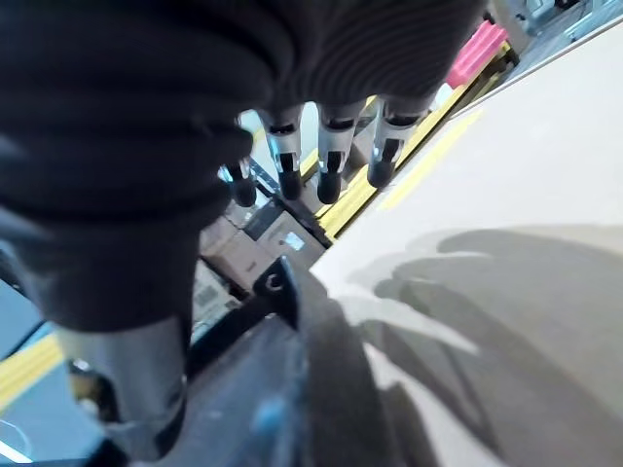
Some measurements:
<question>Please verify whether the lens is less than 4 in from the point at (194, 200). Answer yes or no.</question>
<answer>Yes</answer>
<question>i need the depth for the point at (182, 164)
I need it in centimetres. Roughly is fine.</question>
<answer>5 cm, roughly.</answer>
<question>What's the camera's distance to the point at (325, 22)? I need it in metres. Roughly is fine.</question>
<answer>About 0.05 m.</answer>
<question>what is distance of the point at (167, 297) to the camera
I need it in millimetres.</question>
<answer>Roughly 62 mm.</answer>
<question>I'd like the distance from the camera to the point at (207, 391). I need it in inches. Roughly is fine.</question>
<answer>The point at (207, 391) sits about 5 in away.</answer>
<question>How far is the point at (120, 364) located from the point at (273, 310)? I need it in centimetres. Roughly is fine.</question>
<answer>About 9 cm.</answer>
